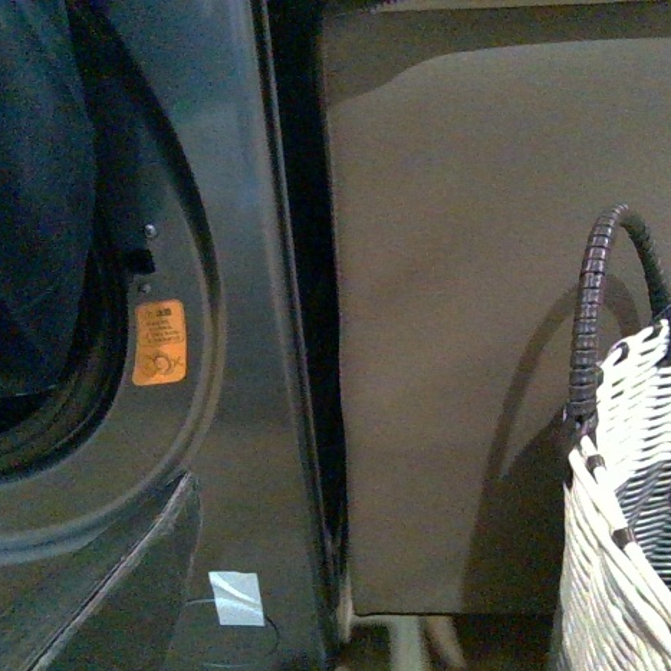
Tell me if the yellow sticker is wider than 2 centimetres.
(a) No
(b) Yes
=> (b) Yes
